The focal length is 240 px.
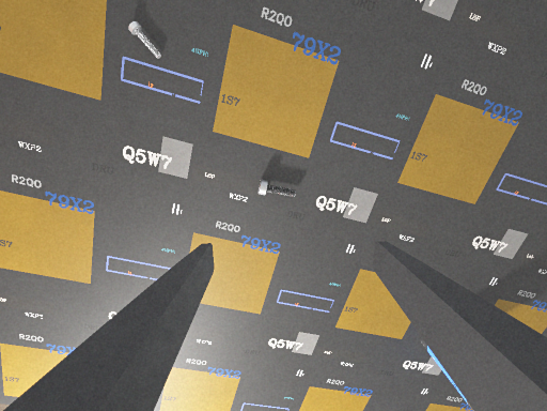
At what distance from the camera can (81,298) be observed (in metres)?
0.273

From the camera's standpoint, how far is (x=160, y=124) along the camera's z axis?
0.727 ft

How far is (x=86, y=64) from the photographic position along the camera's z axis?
0.667 feet

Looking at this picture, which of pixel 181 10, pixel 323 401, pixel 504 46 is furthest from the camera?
pixel 323 401

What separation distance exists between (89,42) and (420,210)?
0.356m

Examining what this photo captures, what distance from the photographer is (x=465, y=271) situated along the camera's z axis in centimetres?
29.3

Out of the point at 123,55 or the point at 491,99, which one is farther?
the point at 491,99

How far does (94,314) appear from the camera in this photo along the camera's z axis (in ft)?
0.920

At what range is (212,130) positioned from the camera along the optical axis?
0.740 feet

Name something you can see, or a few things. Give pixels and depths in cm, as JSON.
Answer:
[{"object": "bolt", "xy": [275, 188], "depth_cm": 23.6}]

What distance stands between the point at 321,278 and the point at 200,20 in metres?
0.284

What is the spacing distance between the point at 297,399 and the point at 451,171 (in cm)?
36.8

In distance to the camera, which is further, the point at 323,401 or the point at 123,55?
the point at 323,401

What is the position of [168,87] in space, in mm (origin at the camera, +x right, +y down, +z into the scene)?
(-95, -106, 212)

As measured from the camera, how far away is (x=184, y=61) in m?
0.207

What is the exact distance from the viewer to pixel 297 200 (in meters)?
0.252

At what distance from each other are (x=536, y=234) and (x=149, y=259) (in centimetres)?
45.6

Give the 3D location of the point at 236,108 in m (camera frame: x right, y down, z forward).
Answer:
(-0.035, -0.091, 0.221)
